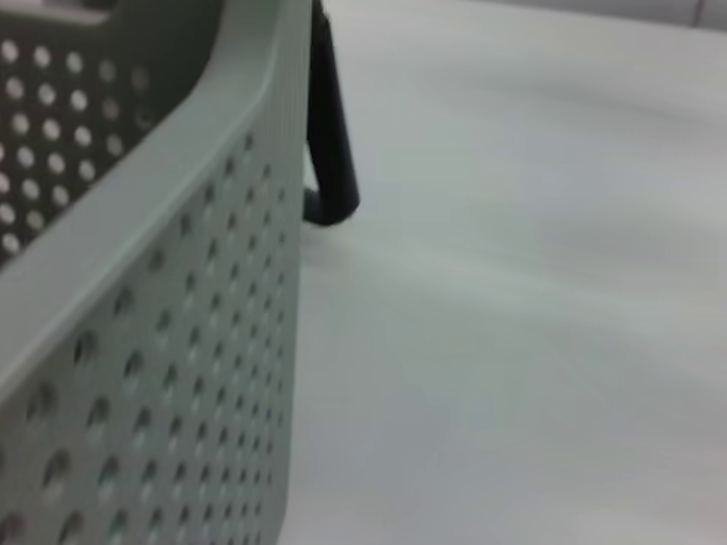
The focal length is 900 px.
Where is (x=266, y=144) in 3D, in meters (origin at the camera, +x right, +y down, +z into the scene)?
(-0.018, -0.024, 0.169)

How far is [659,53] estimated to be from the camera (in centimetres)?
63.9

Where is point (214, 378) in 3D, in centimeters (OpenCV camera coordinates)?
(-2.7, 1.9, 16.0)

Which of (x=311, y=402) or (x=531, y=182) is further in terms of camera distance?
(x=531, y=182)

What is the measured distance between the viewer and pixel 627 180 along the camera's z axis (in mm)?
472

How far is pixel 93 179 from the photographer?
0.262 m

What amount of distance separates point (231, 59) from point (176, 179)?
0.033 m

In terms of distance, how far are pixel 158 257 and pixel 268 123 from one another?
0.050 metres

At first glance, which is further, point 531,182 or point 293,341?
point 531,182

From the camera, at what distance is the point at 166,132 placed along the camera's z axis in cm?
11.9

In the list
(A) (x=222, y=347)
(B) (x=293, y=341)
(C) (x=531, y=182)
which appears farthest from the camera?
(C) (x=531, y=182)

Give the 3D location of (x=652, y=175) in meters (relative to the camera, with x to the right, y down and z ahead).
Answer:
(0.151, -0.051, 0.480)

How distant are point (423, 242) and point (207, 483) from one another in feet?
0.837

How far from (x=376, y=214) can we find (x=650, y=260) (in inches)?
4.96

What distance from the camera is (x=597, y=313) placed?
1.210ft

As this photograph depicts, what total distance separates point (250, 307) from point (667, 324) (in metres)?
0.239

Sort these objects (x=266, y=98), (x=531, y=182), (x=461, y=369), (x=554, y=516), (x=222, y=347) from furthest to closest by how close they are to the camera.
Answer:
(x=531, y=182), (x=461, y=369), (x=554, y=516), (x=222, y=347), (x=266, y=98)

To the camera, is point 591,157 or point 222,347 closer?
point 222,347

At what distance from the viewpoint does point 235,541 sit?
193 mm

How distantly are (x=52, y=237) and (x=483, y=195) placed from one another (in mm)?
366

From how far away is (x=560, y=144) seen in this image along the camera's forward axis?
19.93 inches

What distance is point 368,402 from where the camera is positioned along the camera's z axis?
1.032 ft

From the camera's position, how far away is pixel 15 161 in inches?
10.46
